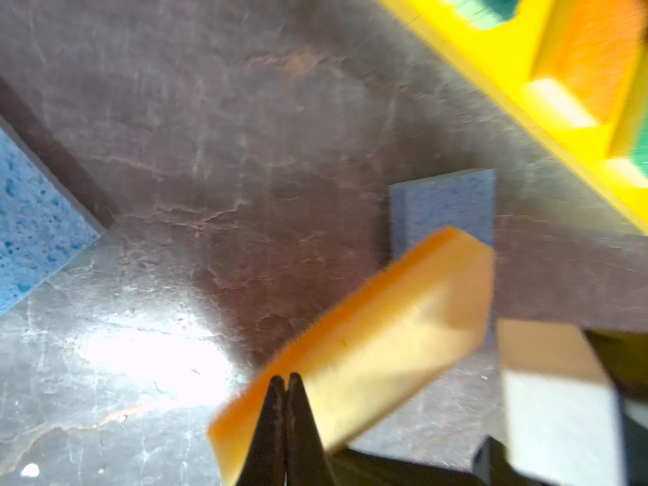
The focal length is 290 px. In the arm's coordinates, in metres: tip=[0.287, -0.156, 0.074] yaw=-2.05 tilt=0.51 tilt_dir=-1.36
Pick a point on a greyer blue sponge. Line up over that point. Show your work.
Greyer blue sponge: at (440, 204)
Where the gripper would land: (234, 311)
Gap right in the image ≈ 0.124 m
Gap up in the image ≈ 0.048 m
Image right, in the arm's axes = (cos(yaw), sin(yaw)) = (cos(-2.05), sin(-2.05)) = (-0.461, -0.887)
Image up, in the arm's axes = (-sin(yaw), cos(yaw)) = (0.887, -0.461)
Move = gap right × image right + gap up × image up = 0.124 × (-0.461, -0.887) + 0.048 × (0.887, -0.461) = (-0.015, -0.132) m
Target = tip + move = (0.287, -0.156) + (-0.015, -0.132) = (0.272, -0.288) m
Distance to move = √((-0.015)² + (-0.132)²) = 0.133 m
Lined up to begin with (within 0.02 m)? 0.133 ≥ 0.02, so no
